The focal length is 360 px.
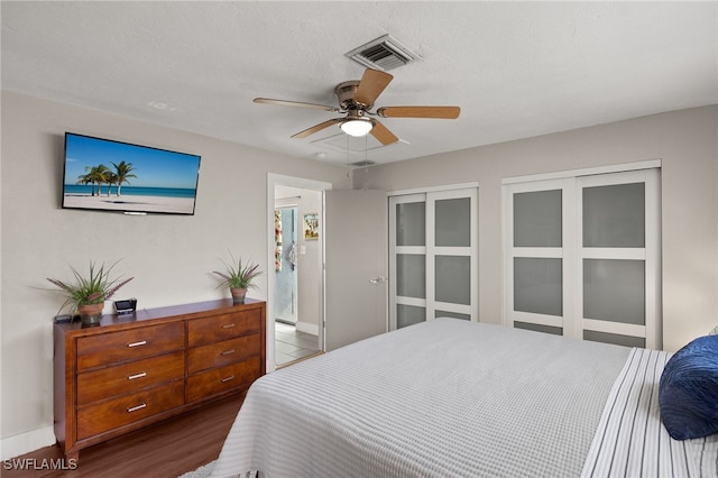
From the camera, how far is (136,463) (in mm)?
2312

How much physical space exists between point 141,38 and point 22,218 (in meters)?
1.63

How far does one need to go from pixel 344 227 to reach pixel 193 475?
2972 millimetres

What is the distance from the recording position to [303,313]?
18.9ft

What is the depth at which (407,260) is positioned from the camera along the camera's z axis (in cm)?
466

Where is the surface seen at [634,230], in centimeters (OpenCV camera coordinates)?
(238, -7, 308)

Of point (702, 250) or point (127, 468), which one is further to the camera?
point (702, 250)

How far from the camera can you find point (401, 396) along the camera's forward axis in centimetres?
158

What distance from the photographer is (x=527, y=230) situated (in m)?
3.66

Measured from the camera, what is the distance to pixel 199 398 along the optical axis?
2918 mm

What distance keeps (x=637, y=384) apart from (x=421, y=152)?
118 inches

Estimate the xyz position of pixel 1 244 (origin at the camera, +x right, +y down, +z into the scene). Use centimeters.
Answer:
(-237, 3, 236)

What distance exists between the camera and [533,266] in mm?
3619

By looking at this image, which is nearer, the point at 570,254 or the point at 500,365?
the point at 500,365

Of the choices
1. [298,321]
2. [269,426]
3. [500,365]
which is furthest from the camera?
[298,321]

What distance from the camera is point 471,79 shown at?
2.24 metres

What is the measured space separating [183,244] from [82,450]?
1.66 m

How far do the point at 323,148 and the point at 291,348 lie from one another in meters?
2.73

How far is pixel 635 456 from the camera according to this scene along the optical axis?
1.13m

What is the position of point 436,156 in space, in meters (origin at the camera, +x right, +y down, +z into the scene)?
(0.92, -0.97, 4.20)

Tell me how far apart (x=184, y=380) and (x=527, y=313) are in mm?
3228

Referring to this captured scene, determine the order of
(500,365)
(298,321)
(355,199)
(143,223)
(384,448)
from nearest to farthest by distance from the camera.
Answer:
(384,448), (500,365), (143,223), (355,199), (298,321)

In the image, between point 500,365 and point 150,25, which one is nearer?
point 150,25
